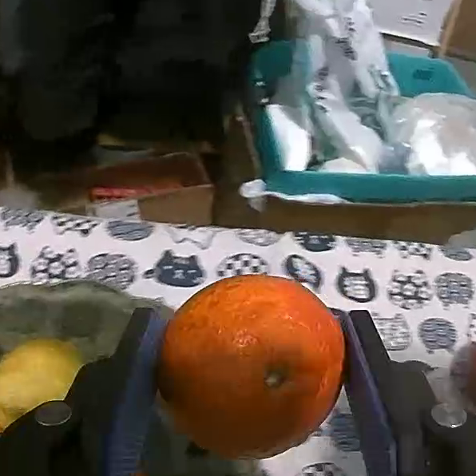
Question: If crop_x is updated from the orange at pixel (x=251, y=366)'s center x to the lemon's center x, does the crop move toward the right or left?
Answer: left

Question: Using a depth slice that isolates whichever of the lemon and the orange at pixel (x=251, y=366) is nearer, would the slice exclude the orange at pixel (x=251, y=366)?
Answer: no

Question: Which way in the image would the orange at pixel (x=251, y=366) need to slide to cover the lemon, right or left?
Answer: left

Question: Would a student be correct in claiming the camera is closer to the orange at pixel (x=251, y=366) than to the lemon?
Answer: yes

